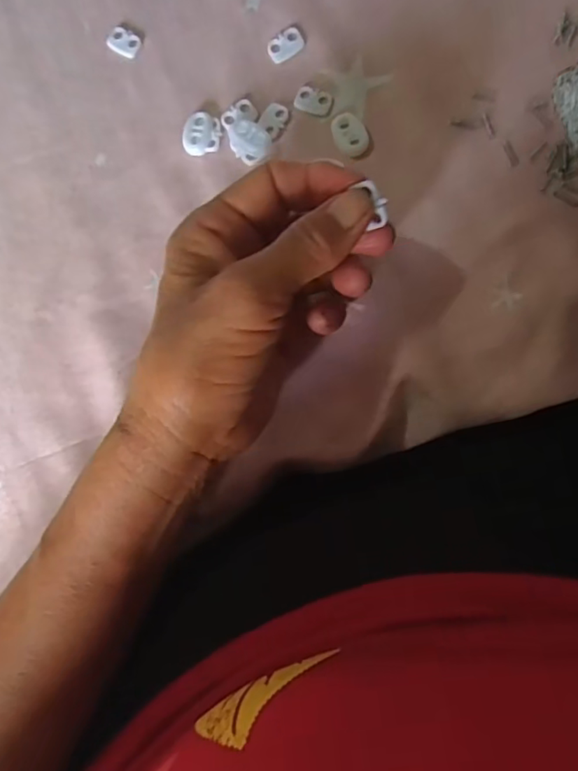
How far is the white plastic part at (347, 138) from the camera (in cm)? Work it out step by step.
Edge pixels: (350, 112), (350, 158)
True size ≈ 2.2 cm
Size in the image = 158 - 112 = 46 px
Focal length ≈ 550 px
Distance from the camera = focal length × true size / size in the image = 550 × 2.2 / 46 = 26.3 cm
